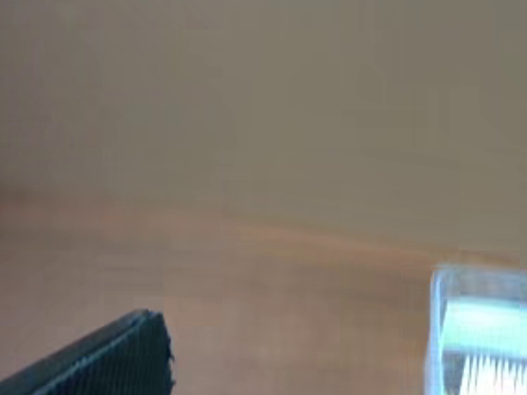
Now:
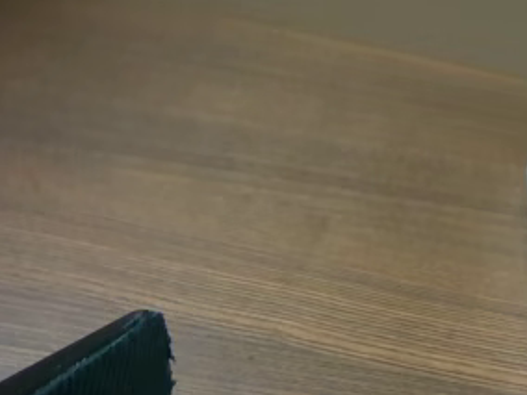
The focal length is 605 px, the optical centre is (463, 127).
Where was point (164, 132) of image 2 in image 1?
hidden
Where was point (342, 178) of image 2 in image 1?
out of view
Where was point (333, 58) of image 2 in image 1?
[257, 248]
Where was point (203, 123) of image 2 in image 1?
hidden
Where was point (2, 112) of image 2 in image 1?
out of view
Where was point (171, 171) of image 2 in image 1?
out of view
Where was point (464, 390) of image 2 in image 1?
out of view
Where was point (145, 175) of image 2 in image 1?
out of view
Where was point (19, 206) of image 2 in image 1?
out of view
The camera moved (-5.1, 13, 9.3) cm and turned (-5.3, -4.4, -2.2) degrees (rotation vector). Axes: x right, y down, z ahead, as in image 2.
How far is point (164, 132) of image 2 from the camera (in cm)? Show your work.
In image 1: hidden, so can't triangulate
Depth ≈ 42.7 cm
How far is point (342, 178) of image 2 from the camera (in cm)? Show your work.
In image 1: out of view, so can't triangulate
Depth ≈ 41.9 cm
